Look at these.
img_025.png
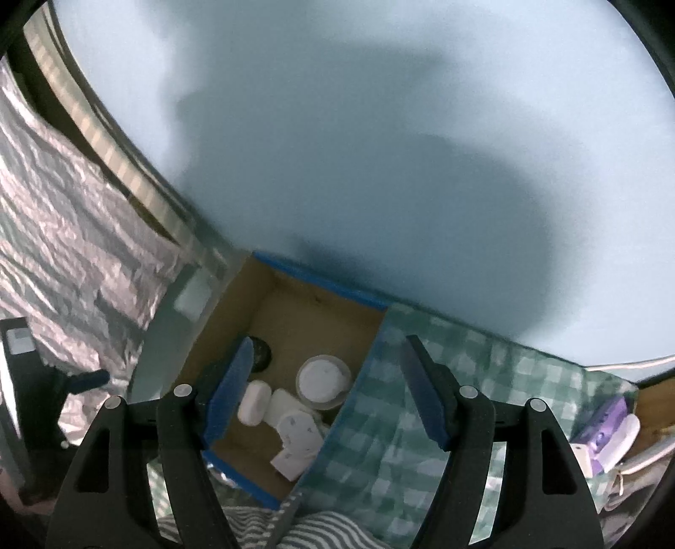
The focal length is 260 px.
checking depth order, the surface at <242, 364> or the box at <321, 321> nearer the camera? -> surface at <242, 364>
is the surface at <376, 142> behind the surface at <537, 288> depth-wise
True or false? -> False.
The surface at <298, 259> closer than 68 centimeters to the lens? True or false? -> True.
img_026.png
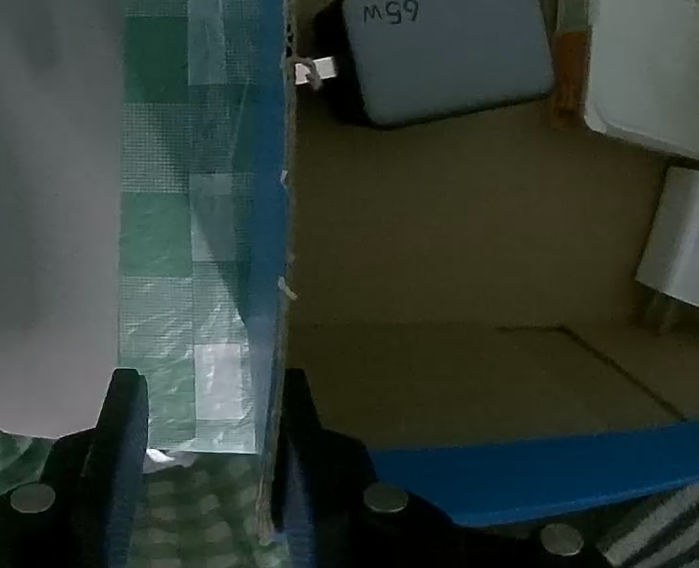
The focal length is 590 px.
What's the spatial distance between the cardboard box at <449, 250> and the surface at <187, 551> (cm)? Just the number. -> 64.5
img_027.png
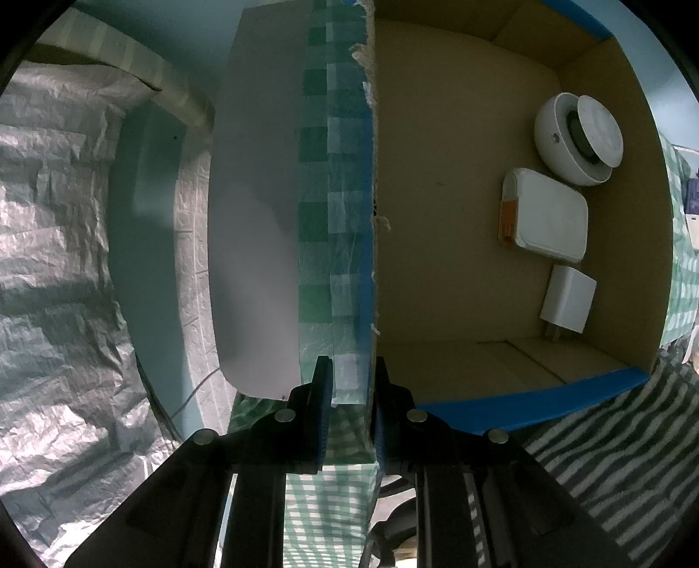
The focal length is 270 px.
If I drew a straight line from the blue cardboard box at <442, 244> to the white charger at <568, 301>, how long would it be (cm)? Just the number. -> 12.2
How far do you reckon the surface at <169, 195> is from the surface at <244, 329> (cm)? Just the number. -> 40.8
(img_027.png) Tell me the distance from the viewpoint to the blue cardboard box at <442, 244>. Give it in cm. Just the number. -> 18.4
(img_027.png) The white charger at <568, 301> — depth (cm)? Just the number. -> 16.5
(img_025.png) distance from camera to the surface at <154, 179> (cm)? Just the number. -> 45.4
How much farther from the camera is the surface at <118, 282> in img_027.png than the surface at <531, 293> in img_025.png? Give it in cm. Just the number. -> 5.6
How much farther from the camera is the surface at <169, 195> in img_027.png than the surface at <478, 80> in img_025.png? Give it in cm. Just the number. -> 29.8
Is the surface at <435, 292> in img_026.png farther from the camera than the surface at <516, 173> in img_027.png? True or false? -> True.
